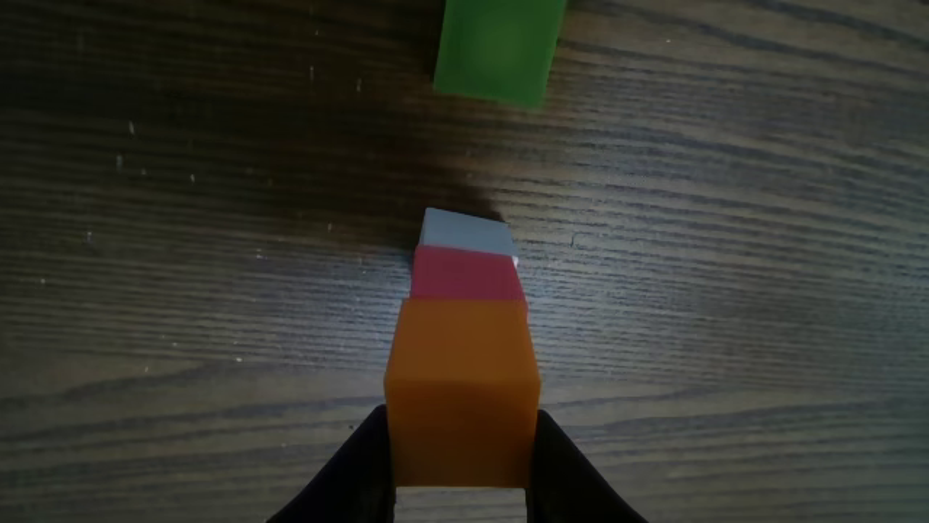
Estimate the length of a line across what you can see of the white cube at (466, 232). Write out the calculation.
Actual span ≈ 2.6 cm
Opposite edges: (422, 226), (511, 240)
Span in pixels = √((511 − 422)² + (240 − 226)²) = 90 px
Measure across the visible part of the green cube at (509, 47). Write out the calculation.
Actual span ≈ 2.5 cm
Opposite edges: (441, 36), (553, 55)
Span in pixels = √((553 − 441)² + (55 − 36)²) = 114 px
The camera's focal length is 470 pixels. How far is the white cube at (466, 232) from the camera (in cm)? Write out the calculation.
Depth = focal length × actual span ÷ span in pixels = 470 × 2.6 ÷ 90 = 13.6 cm
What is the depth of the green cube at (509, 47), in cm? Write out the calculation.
Depth = focal length × actual span ÷ span in pixels = 470 × 2.5 ÷ 114 = 10.3 cm
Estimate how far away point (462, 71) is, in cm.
10.5
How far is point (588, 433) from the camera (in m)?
0.185
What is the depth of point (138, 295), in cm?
15.1
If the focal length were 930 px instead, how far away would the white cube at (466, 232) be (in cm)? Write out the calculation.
Depth = focal length × actual span ÷ span in pixels = 930 × 2.6 ÷ 90 = 26.9 cm
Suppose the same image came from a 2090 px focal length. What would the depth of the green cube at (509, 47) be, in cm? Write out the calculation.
Depth = focal length × actual span ÷ span in pixels = 2090 × 2.5 ÷ 114 = 45.8 cm
